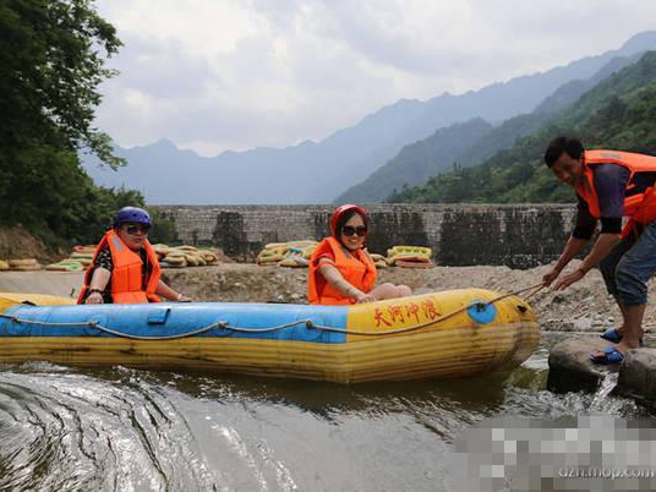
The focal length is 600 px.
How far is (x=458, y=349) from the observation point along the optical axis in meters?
4.36

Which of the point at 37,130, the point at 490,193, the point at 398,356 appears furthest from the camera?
the point at 490,193

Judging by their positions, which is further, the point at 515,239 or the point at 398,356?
the point at 515,239

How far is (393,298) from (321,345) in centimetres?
85

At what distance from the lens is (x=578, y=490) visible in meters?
2.52

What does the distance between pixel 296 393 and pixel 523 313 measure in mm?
1781

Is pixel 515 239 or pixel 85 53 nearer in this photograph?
pixel 85 53

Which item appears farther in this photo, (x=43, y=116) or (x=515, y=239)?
(x=515, y=239)

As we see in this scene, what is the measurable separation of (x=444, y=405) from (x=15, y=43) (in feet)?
34.5

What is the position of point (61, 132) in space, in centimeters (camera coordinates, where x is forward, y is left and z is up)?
(1353, 598, 254)

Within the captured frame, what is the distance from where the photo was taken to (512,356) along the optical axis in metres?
4.46

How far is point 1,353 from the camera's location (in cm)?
560

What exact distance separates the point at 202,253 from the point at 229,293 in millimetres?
3382

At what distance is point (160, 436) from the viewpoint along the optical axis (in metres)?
3.29

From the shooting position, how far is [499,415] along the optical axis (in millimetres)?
3651

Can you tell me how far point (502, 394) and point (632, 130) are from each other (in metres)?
40.8

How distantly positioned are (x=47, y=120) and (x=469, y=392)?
38.8 ft

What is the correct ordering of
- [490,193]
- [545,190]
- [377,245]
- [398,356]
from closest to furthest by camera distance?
1. [398,356]
2. [377,245]
3. [545,190]
4. [490,193]

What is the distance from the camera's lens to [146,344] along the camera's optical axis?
16.5ft

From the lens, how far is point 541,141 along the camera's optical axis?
59.4 m

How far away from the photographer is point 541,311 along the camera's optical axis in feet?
41.4

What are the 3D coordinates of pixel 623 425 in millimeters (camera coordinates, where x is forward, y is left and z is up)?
(3224, -1570, -953)

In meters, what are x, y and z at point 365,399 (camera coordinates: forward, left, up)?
(4.08, -0.25, -1.04)
